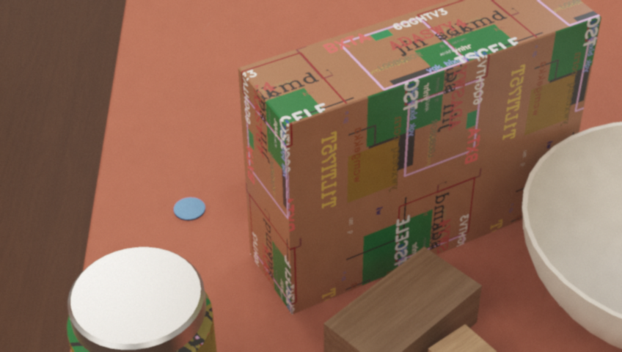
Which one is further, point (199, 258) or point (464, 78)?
point (199, 258)

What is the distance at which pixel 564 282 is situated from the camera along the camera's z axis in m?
0.655

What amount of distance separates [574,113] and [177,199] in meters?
0.287

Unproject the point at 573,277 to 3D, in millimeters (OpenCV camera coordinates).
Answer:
(173, 67, 741)

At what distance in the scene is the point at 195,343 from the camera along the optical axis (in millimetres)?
583

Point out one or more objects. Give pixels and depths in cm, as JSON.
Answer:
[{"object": "box", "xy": [405, 136], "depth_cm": 67.9}]

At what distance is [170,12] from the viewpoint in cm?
99.3

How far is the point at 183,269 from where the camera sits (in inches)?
23.53

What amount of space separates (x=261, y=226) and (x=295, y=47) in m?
0.268

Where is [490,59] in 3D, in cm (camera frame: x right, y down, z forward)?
(10.8, -7.0, 67.4)

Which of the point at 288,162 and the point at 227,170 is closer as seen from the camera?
the point at 288,162

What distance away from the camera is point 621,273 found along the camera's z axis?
75.0 cm

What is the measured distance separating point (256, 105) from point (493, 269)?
0.214 metres

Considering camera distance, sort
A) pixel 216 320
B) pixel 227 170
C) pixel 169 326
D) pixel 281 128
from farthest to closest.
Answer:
pixel 227 170, pixel 216 320, pixel 281 128, pixel 169 326

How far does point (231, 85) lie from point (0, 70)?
1.686 m

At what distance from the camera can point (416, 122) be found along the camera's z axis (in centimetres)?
67.6

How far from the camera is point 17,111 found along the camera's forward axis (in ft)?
7.756

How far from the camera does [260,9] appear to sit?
996 mm
